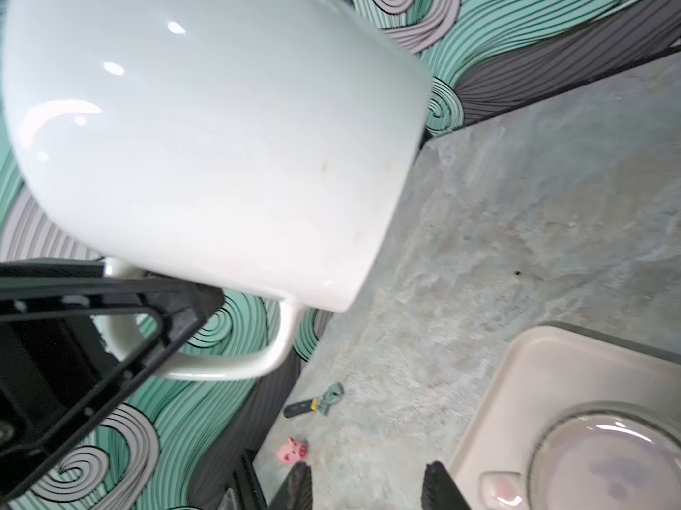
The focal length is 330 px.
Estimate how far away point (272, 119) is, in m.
0.075
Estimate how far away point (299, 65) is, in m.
0.075
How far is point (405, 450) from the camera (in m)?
0.366
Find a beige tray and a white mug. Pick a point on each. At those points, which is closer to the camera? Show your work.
Beige tray: at (560, 369), depth ≈ 29.3 cm
White mug: at (216, 129), depth ≈ 7.3 cm
Compare the depths: 7.3 < 29.3
Closer to the camera: white mug
